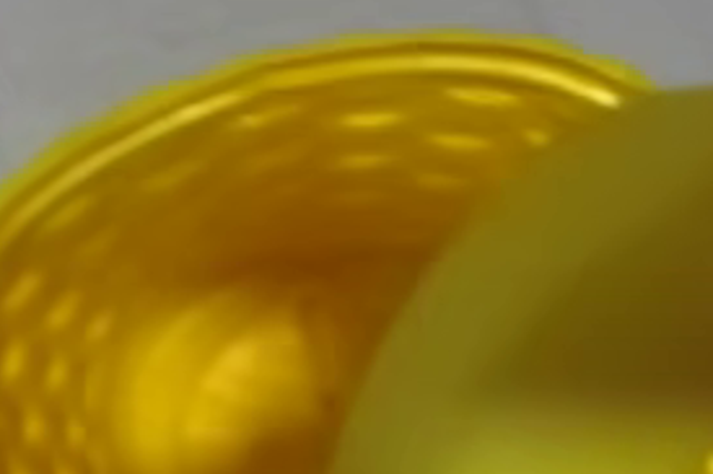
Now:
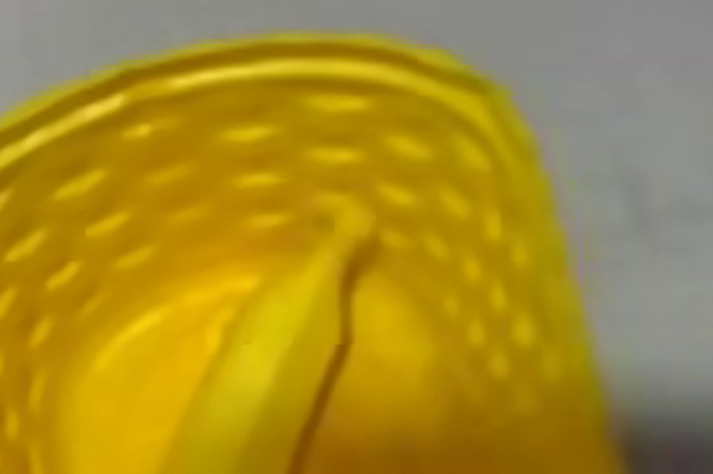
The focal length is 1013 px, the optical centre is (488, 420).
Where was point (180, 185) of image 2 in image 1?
[276, 168]
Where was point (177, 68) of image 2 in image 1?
[305, 58]
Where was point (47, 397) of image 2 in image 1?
[111, 393]
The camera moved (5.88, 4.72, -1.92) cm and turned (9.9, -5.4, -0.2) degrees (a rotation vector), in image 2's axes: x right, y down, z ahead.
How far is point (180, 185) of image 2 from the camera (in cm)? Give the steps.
Match in image 1: (276, 168)
Lens distortion: too large to triangulate
Estimated depth ≈ 27.3 cm
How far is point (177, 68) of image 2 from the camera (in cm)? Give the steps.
Match in image 1: (305, 58)
Lens distortion: too large to triangulate
Estimated depth ≈ 23.2 cm
